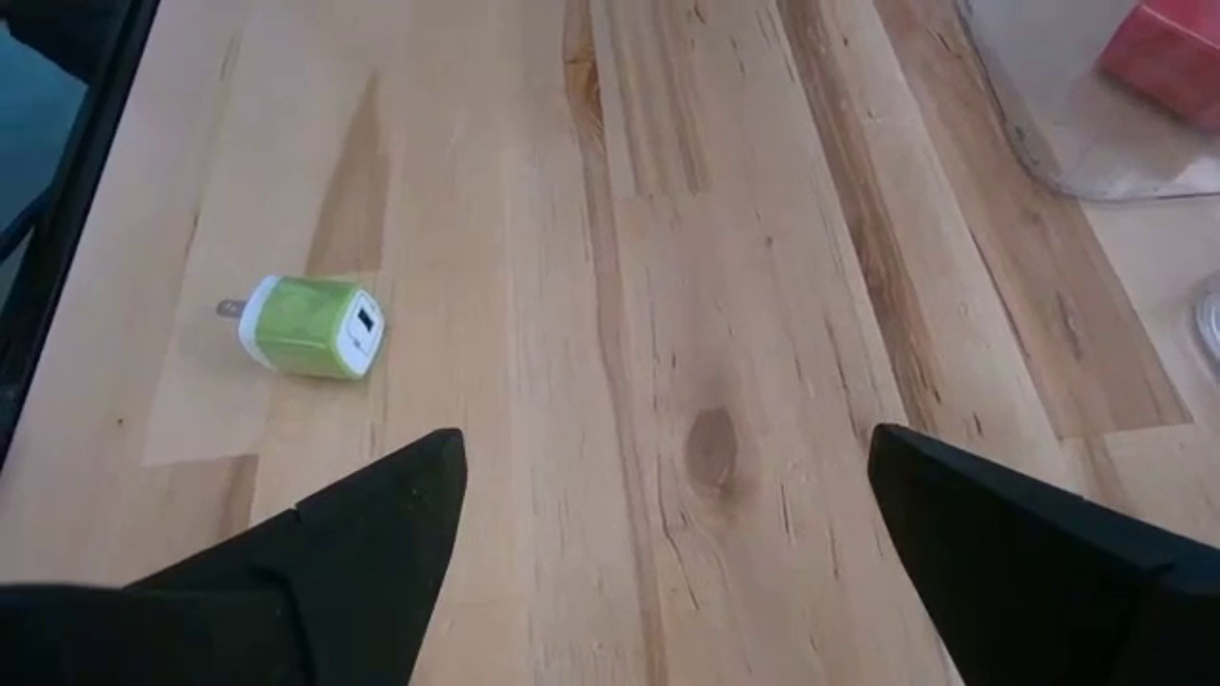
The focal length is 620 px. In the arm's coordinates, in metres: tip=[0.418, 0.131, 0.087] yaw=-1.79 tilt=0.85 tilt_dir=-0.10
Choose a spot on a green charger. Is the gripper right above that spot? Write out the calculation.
Green charger: at (311, 321)
Spot straight below the gripper: (697, 541)
Offset right in the image ≈ -0.120 m
Offset up in the image ≈ 0.066 m
Image right, in the arm's axes = (cos(yaw), sin(yaw)) = (cos(-1.79), sin(-1.79)) = (-0.217, -0.976)
Image up, in the arm's axes = (-sin(yaw), cos(yaw)) = (0.976, -0.217)
Move = offset right * image right + offset up * image up = -0.120 * (-0.217, -0.976) + 0.066 * (0.976, -0.217) = (0.090, 0.103) m
Target = tip + move = (0.418, 0.131) + (0.090, 0.103) = (0.508, 0.234) m
Length of the move = sqrt(0.090^2 + 0.103^2) = 0.137 m
Lined up (within 0.02 m)? 0.137 >= 0.02, so no
